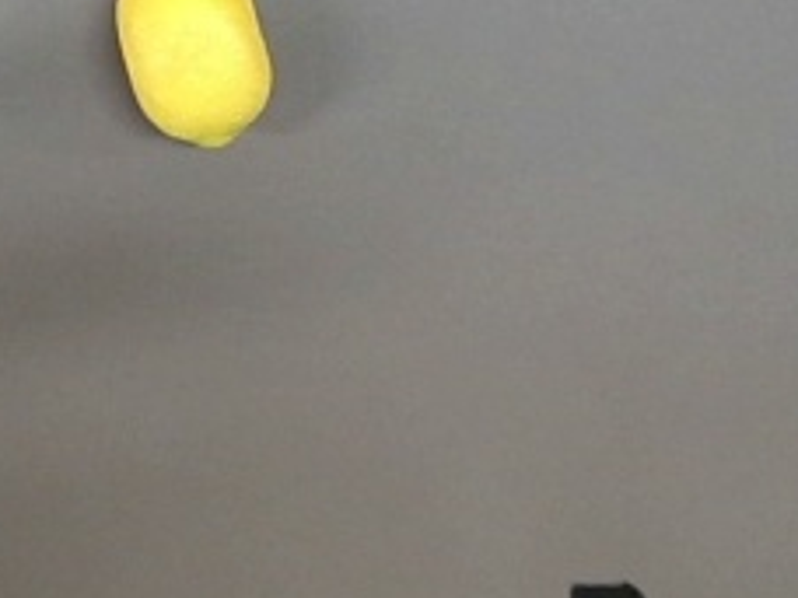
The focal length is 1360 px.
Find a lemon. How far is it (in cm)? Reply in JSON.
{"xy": [190, 29], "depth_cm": 55.0}
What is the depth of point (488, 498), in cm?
65.3
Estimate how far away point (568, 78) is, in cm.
61.1
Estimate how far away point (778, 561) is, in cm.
66.0
